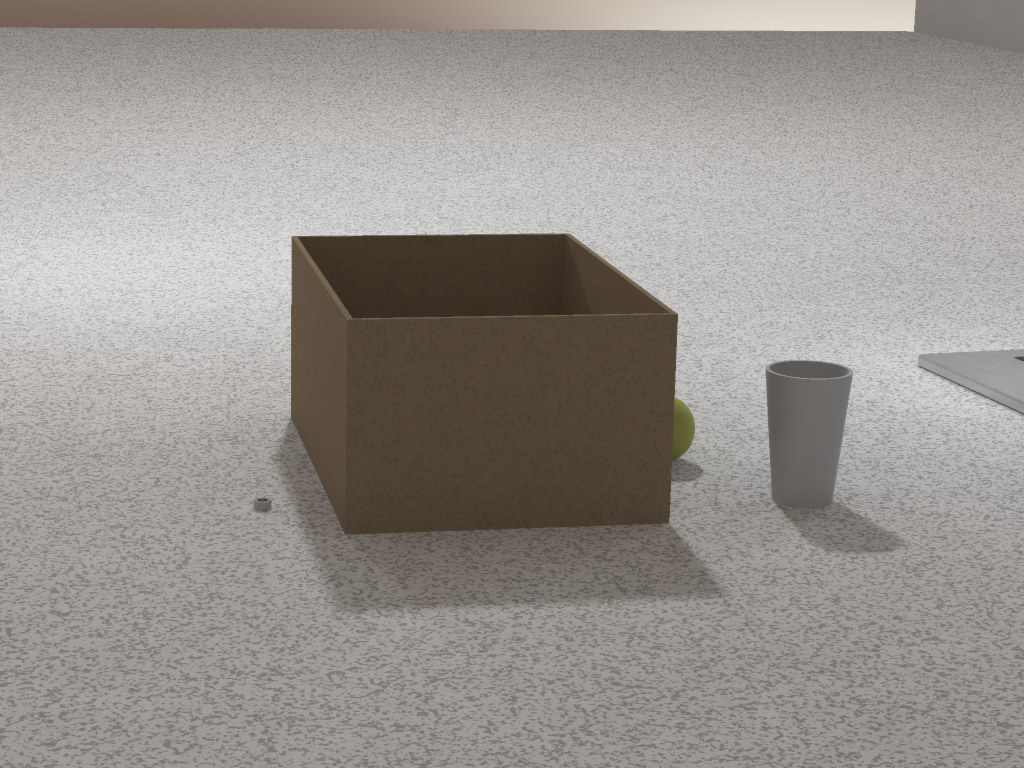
depth at the cup seen at (x=806, y=429) (meters)	1.9
closer to viewer pixel (x=473, y=343) vs pixel (x=809, y=262)	pixel (x=473, y=343)
depth at pixel (x=482, y=441) (meters)	1.8
distance from camera to pixel (x=464, y=354) (meters)	1.8
the cup seen at (x=806, y=429) to pixel (x=853, y=325) dist (meters)	0.8
farther from viewpoint pixel (x=853, y=325) vs pixel (x=550, y=485)	pixel (x=853, y=325)
